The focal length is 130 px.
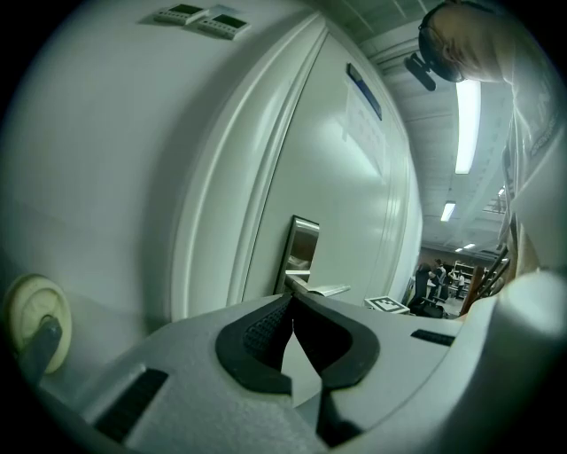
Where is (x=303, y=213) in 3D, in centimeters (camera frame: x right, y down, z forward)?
(3.2, -2.6, 25.7)

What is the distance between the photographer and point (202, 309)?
0.494 ft

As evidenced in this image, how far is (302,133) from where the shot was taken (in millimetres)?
233

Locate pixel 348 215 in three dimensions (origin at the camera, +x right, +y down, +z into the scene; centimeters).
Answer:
(17.0, -3.0, 34.9)

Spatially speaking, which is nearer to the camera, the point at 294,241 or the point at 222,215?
the point at 222,215

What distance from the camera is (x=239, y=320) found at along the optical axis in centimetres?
6.5

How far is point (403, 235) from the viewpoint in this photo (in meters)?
0.752

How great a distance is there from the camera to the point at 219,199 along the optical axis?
0.150 m

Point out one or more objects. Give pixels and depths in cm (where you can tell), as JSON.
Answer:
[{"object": "blue sign", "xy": [363, 91]}, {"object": "door", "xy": [355, 203], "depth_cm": 36.5}]

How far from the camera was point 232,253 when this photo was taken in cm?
18.0

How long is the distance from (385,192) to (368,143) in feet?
0.797

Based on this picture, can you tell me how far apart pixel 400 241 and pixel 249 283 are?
98.5 cm

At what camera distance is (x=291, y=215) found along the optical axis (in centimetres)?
24.3

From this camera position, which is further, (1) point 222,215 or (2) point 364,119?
(2) point 364,119

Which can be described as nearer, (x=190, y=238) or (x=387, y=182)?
(x=190, y=238)

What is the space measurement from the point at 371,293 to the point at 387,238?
0.299m

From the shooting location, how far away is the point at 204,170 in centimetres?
12.9

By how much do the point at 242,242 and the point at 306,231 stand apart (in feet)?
0.401
